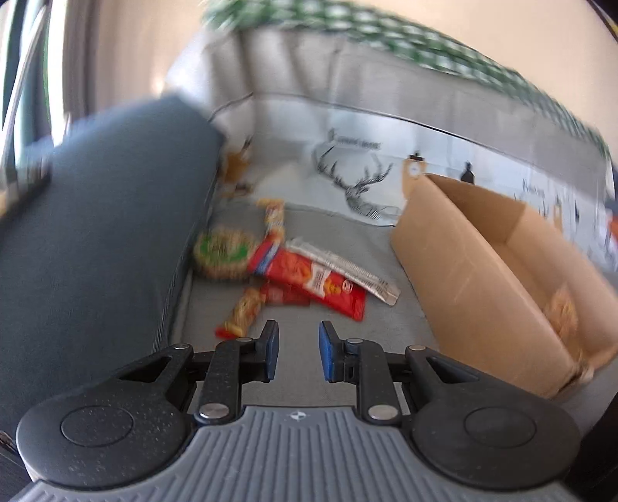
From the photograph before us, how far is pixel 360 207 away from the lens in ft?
1.791

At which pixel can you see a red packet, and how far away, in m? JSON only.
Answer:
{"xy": [309, 275], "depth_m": 0.343}

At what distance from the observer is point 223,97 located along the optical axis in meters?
0.433

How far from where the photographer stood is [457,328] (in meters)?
0.273

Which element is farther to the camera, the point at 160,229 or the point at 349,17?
the point at 349,17

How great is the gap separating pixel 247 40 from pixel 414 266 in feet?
1.764

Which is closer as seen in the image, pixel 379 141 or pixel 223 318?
pixel 223 318

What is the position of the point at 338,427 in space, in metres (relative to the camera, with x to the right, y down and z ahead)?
(0.008, 0.037, 0.055)

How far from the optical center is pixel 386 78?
1.765 ft

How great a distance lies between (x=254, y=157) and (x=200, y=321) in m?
0.393

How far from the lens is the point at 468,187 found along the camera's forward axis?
1.329 feet

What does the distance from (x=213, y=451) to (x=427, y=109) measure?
73.6cm

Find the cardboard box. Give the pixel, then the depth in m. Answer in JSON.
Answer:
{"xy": [475, 277], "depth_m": 0.254}

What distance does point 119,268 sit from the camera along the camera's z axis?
148mm

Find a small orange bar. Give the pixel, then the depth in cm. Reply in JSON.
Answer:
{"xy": [241, 312], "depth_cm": 28.3}

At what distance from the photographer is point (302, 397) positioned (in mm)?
235

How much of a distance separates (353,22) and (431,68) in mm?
211

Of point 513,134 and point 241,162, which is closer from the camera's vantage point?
point 241,162

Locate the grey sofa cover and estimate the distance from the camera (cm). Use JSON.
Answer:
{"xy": [309, 370], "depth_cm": 25.9}

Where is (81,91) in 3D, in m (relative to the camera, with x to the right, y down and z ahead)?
(-0.641, -0.486, 0.541)

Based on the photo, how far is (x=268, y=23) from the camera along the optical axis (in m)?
0.439
